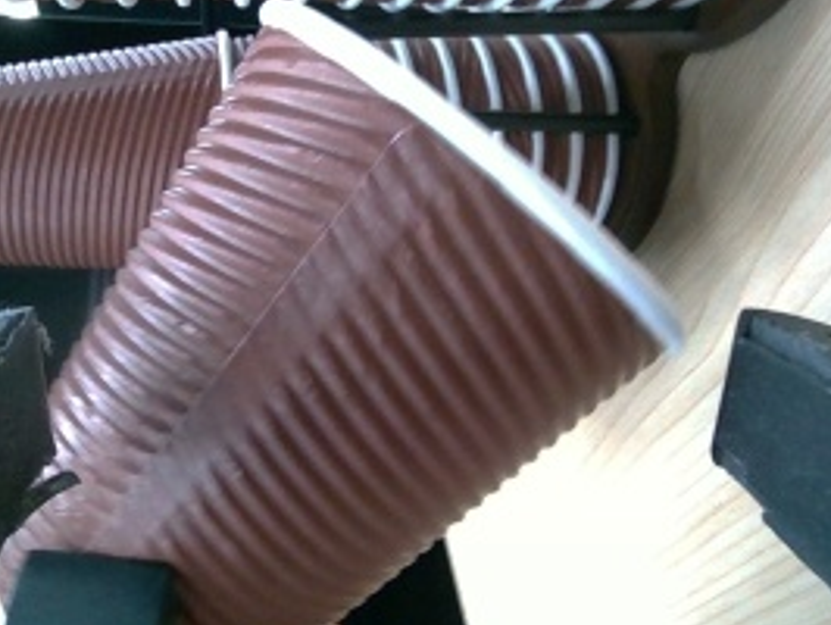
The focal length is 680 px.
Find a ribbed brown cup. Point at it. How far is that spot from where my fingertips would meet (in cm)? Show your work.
Where the fingertips would meet: pixel (377, 332), depth ≈ 11.2 cm
Ribbed brown cup: pixel (35, 145), depth ≈ 21.0 cm
Ahead = object depth - fingertip depth = 21.0 - 11.2 = 9.8 cm
Right of the fingertips ≈ -9.8 cm
Down from the fingertips ≈ -5.2 cm
Straight-line distance = √(ahead² + right² + down²) = √(9.8² + (-9.8)² + (-5.2)²) = 14.8 cm
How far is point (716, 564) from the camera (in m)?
0.211
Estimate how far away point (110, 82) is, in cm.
21.3
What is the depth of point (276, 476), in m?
0.109
